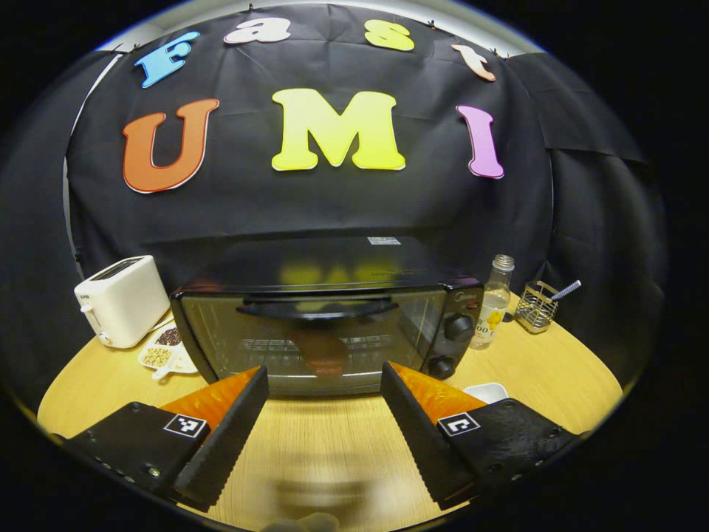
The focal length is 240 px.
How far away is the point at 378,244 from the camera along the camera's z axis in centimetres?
34.5

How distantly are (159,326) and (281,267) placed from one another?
14.46 inches

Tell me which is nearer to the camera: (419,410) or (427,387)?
(419,410)

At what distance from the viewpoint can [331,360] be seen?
0.23 meters

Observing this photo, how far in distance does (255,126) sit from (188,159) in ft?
0.61

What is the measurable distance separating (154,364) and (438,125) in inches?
35.13

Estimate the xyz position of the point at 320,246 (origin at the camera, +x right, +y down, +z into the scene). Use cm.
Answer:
(-4.8, -3.2, 33.4)

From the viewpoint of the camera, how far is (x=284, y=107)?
0.43 metres

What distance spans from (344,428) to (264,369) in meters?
0.17

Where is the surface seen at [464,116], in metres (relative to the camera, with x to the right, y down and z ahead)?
(0.353, -0.509, 0.517)

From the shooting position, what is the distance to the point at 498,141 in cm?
55.6

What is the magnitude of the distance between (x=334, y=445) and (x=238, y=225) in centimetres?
50.7

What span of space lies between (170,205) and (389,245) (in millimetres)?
513

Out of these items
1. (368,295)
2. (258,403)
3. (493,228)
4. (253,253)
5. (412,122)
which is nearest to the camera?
(258,403)

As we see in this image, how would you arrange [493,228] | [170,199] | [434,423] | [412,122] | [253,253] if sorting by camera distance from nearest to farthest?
1. [434,423]
2. [253,253]
3. [170,199]
4. [412,122]
5. [493,228]

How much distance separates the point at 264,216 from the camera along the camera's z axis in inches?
19.44

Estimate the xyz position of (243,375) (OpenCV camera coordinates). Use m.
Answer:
(-0.065, 0.075, 0.116)

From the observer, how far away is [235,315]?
189mm

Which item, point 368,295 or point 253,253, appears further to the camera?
point 253,253

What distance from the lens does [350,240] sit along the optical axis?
0.37 meters

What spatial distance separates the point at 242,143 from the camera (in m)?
0.44

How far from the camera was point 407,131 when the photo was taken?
518 mm

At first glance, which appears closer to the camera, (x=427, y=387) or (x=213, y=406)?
(x=213, y=406)
